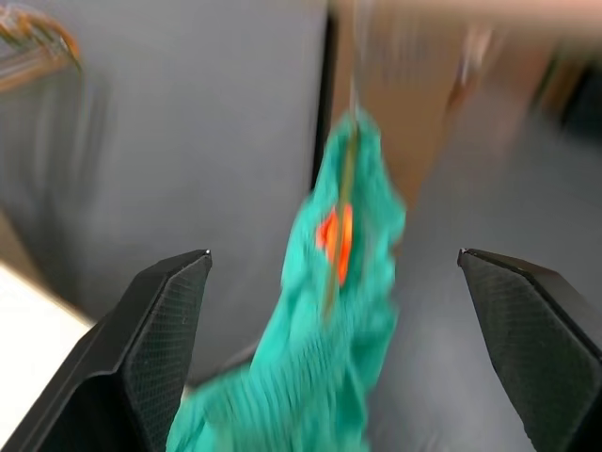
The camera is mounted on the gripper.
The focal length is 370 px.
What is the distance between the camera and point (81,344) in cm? 6.7cm
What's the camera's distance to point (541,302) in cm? 7.2cm
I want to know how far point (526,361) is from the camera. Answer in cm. 7.8cm
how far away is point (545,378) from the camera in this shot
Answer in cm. 7.2cm
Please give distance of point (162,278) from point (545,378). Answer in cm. 7.9cm
